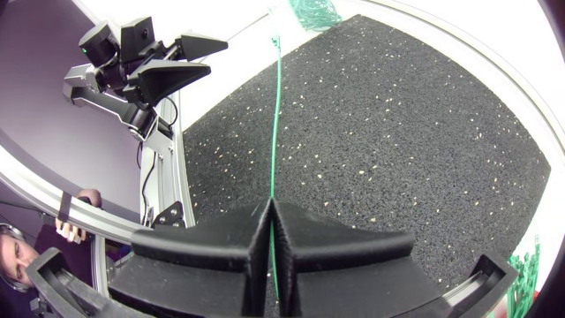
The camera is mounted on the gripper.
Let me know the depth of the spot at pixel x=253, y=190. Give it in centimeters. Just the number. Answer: 31.5
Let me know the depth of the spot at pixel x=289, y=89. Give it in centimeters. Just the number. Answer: 39.1
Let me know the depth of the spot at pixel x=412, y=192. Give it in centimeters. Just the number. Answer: 20.4
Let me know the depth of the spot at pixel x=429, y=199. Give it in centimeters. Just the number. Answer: 18.9
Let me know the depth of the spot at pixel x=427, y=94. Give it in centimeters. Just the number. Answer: 24.8
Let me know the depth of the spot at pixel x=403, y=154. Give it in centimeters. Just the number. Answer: 23.2
